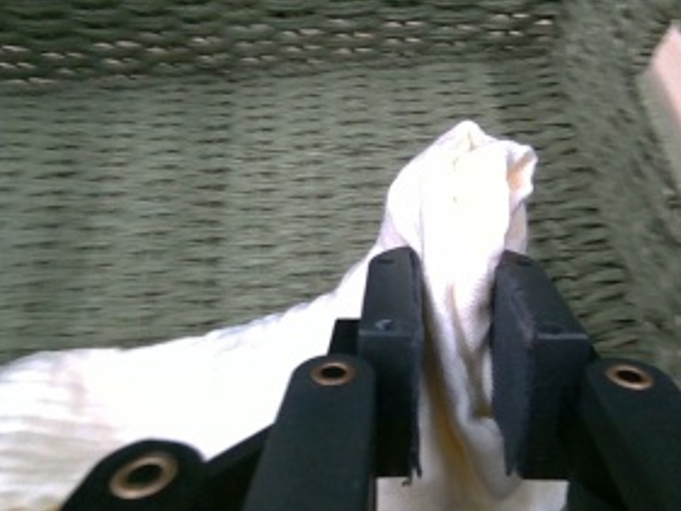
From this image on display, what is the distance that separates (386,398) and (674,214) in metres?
0.16

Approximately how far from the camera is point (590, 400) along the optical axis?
6.4 centimetres

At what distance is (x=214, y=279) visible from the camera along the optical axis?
0.24m

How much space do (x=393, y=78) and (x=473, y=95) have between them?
46mm

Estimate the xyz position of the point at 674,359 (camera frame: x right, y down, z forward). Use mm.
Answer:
(125, 39, 185)

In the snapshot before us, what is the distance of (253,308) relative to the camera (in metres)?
0.23

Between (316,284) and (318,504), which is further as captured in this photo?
(316,284)

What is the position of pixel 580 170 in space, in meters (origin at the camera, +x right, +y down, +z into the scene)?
(0.122, -0.043, 0.255)

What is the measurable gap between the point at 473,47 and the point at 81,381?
9.89 inches

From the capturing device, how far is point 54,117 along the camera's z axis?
291 millimetres

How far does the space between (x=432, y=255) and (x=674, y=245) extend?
134mm

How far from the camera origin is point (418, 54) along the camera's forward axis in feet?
0.96

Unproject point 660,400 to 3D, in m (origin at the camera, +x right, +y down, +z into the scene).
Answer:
(0.039, 0.018, 0.060)

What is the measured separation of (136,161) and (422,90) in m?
0.15

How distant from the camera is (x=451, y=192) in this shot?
4.27 inches

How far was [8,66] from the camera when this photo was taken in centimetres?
28.8

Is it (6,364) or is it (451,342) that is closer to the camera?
(451,342)

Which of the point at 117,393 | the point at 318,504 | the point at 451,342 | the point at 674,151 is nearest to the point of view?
the point at 318,504

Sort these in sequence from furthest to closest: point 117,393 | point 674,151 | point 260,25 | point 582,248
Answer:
1. point 260,25
2. point 582,248
3. point 117,393
4. point 674,151

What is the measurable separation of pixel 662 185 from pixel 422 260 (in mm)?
141

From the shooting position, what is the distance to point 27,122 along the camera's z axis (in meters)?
0.29

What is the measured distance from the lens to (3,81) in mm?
297

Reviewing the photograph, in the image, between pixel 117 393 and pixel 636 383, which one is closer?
pixel 636 383
